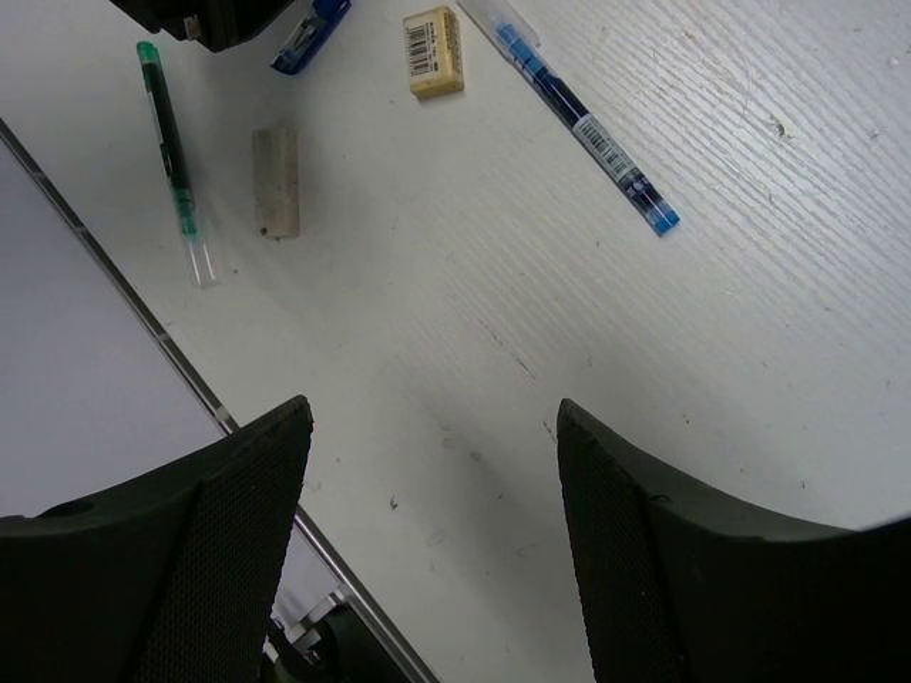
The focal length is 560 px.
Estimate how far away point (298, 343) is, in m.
0.305
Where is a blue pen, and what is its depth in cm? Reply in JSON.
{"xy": [595, 135], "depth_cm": 22.5}
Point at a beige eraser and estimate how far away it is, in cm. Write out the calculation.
Pixel: (432, 32)
Endpoints: (408, 55), (460, 50)
Apparent size = √((460 − 408)² + (55 − 50)²) = 52 px
Actual size ≈ 2.3 cm
Distance from the camera = focal length × actual size / apparent size = 560 × 2.3 / 52 = 24.8 cm
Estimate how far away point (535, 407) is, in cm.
25.8
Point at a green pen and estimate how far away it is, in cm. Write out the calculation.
Pixel: (162, 114)
Endpoints: (144, 41), (205, 287)
Apparent size = √((205 − 144)² + (287 − 41)²) = 253 px
Actual size ≈ 14.2 cm
Distance from the camera = focal length × actual size / apparent size = 560 × 14.2 / 253 = 31.4 cm
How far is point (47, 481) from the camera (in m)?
0.405
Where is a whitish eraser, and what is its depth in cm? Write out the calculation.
Pixel: (274, 143)
Endpoints: (273, 127), (278, 238)
Apparent size = √((278 − 273)² + (238 − 127)²) = 111 px
Actual size ≈ 5.6 cm
Distance from the camera = focal length × actual size / apparent size = 560 × 5.6 / 111 = 28.3 cm
